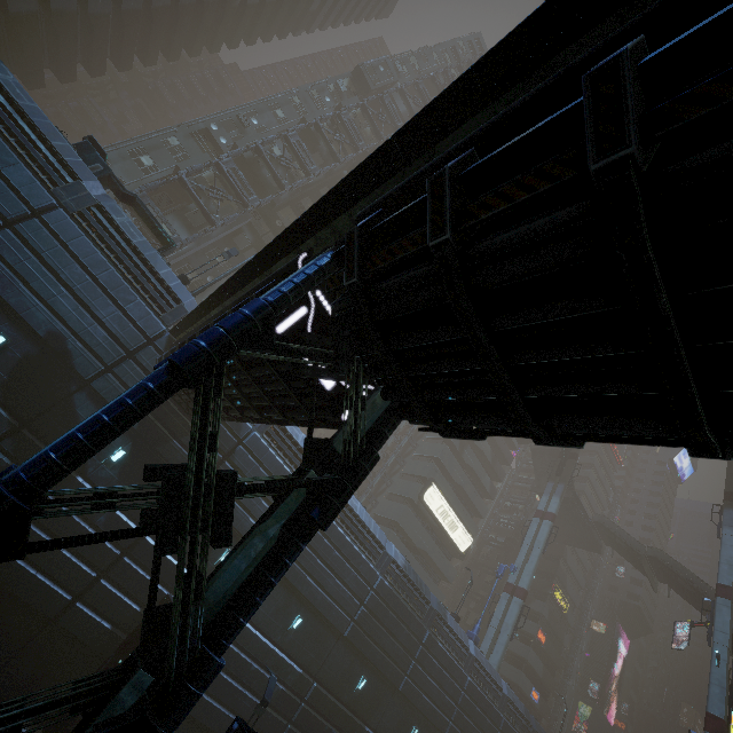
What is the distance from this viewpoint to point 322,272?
530 centimetres

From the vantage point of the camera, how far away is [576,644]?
5675cm

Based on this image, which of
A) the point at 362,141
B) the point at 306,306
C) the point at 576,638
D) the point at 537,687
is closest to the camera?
the point at 306,306

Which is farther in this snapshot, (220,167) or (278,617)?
(220,167)

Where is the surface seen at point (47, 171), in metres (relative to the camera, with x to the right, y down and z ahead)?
(-12.49, -7.65, 14.35)

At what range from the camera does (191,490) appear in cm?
398

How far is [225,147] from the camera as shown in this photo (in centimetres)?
3328

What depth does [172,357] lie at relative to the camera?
401 centimetres

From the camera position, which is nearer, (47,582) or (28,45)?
(47,582)

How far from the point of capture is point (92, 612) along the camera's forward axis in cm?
1374

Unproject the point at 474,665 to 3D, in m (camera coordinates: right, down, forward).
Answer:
(8.09, 22.38, 27.39)

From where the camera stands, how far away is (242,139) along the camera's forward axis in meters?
32.8

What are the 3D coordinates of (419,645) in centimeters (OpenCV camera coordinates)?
(342, 1791, 2353)

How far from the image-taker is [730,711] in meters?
23.6

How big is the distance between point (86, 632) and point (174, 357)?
52.7 ft

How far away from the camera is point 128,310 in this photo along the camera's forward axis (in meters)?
15.3

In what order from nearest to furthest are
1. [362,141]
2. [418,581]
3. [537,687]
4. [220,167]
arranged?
1. [418,581]
2. [220,167]
3. [362,141]
4. [537,687]

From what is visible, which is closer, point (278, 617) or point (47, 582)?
point (47, 582)

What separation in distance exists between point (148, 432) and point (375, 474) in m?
33.6

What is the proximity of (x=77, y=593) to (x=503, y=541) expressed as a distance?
54929 millimetres

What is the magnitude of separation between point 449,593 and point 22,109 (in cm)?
6299

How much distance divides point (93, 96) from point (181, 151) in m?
40.9

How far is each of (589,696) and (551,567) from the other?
1110 inches
